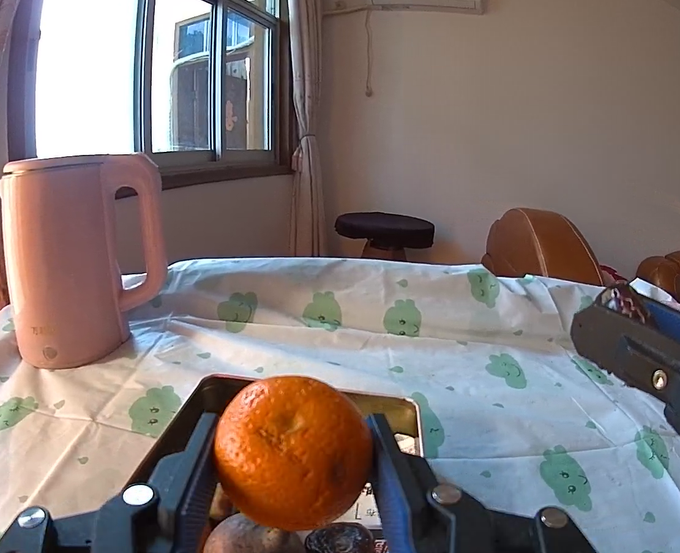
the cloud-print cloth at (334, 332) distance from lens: 396 millimeters.
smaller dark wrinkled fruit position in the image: (341, 551)
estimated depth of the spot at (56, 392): 257 millimeters.
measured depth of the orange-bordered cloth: Can't see any orange-bordered cloth.
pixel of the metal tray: (417, 421)
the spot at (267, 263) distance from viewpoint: 462 millimeters.
